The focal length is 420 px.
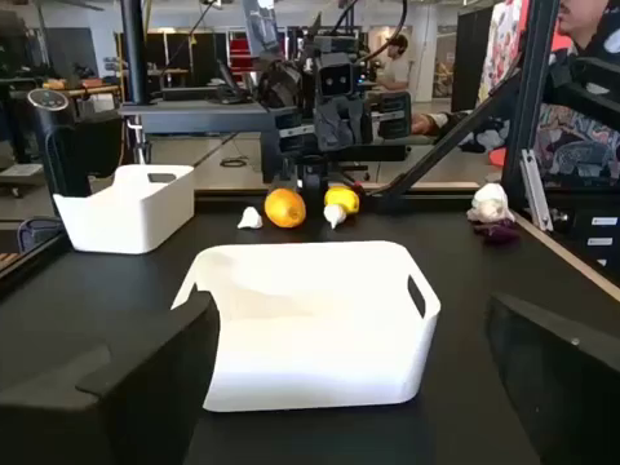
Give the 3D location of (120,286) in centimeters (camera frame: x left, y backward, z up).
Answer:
(22.5, -49.8, -6.4)

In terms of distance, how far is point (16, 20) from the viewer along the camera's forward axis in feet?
10.620

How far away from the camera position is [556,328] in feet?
0.265

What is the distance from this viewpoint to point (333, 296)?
0.421 metres

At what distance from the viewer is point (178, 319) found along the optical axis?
87mm

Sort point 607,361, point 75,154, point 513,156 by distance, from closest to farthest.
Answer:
1. point 607,361
2. point 513,156
3. point 75,154

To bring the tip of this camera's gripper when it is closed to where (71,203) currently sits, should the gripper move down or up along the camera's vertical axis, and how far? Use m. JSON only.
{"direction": "up", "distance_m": 0.059}

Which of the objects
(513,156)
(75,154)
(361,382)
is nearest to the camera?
(361,382)

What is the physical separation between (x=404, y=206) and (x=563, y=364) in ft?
2.237

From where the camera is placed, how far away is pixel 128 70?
1054 mm

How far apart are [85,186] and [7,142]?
2.805 metres

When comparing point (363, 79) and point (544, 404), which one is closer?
point (544, 404)

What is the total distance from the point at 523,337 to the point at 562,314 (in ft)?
1.303

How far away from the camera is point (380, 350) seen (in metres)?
0.293

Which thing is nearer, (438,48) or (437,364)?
(437,364)

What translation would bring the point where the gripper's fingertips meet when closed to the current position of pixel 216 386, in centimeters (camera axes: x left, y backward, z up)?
(7.8, -18.6, -8.9)

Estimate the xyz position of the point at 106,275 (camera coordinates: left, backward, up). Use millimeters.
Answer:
(254, -524, -54)

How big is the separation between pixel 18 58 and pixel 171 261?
3.723 m

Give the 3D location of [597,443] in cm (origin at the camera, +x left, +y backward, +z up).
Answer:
(-4.8, -6.8, -3.5)

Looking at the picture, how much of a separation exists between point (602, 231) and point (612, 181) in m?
0.111

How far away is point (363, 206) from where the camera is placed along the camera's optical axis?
744 millimetres

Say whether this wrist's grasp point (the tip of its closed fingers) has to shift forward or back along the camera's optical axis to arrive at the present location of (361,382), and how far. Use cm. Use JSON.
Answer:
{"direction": "forward", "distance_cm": 19.1}

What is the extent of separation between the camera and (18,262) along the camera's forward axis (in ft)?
1.726

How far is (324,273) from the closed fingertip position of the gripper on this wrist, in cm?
30.5

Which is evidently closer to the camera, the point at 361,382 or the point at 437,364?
the point at 361,382

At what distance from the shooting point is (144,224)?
57.0 centimetres

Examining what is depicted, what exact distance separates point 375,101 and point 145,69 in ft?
2.461
